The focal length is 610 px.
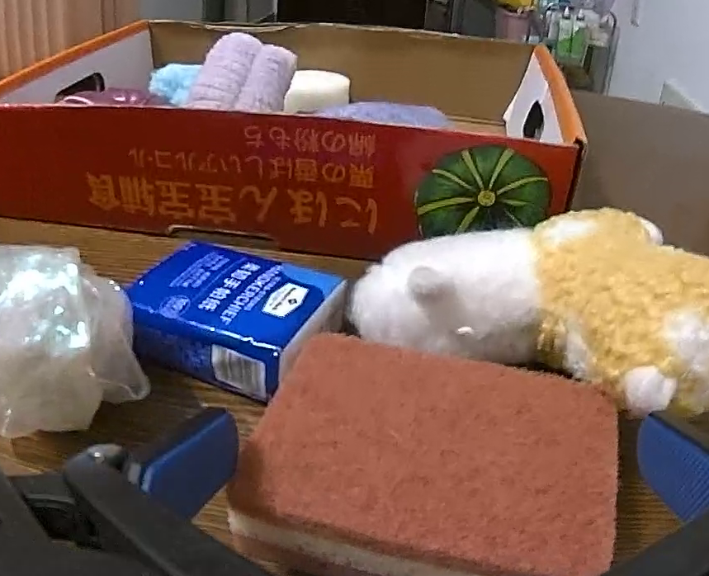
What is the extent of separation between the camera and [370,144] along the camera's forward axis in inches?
10.06

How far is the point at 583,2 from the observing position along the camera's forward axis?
7.275 feet

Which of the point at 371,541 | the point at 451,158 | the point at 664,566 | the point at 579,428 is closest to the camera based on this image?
the point at 664,566

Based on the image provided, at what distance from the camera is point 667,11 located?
1.341m

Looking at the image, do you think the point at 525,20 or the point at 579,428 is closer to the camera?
the point at 579,428

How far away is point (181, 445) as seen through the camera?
109 mm

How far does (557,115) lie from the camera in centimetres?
29.4

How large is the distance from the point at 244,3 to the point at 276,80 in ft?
13.005

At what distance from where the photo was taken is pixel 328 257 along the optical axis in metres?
0.295

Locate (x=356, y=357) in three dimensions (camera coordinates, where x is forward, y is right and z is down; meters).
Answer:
(0.186, 0.000, 0.021)

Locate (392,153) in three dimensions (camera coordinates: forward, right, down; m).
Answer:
(0.256, 0.015, -0.057)

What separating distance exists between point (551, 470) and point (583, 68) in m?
1.969

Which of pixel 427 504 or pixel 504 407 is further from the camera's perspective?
pixel 504 407

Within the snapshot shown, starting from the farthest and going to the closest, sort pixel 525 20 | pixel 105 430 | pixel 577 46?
pixel 525 20
pixel 577 46
pixel 105 430

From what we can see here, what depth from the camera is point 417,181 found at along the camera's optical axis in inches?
10.31

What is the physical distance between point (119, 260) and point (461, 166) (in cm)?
17.0

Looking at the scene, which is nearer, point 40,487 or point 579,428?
point 40,487

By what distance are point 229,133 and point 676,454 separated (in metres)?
0.223

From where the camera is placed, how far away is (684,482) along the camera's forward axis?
101 millimetres

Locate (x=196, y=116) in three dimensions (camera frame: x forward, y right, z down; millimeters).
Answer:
(262, -72, -75)

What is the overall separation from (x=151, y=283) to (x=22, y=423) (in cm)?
7.4

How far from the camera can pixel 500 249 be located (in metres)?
0.210

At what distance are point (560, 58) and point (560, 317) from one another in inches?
72.49
